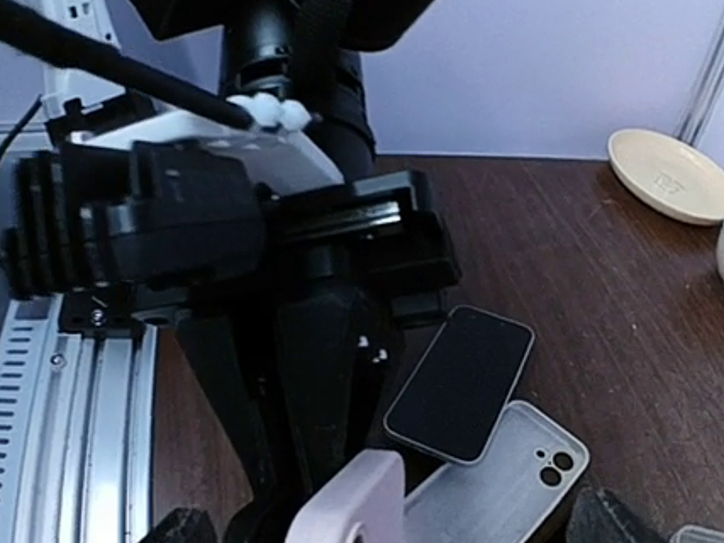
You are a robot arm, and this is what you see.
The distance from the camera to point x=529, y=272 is five hundred twenty-five millimetres.
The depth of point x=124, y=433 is three hundred fifty-five millimetres.
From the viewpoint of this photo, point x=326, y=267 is one hundred forty-nine millimetres away.
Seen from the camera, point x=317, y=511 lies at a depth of one hundred eighteen millimetres.
